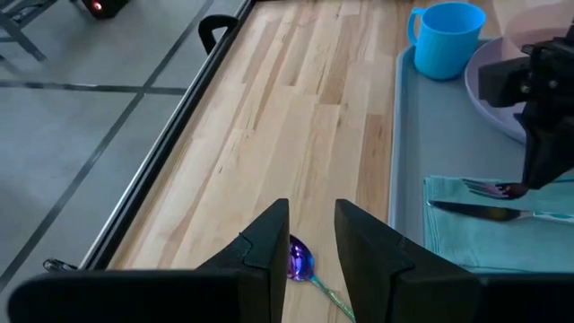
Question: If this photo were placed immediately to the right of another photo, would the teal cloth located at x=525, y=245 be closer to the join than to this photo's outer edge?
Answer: no

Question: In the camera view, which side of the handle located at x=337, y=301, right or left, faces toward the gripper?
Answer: left

